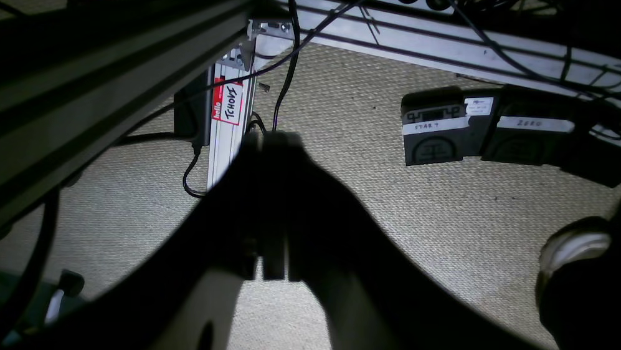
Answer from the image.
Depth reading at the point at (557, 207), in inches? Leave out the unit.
24.2

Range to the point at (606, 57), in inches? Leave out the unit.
16.4

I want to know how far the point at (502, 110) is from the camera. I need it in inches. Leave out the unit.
19.7

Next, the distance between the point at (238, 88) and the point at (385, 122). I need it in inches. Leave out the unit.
9.6

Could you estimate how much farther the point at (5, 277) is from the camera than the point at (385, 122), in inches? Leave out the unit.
19.9

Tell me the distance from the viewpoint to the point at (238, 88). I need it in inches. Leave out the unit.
20.5

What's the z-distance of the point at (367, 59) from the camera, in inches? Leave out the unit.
20.9

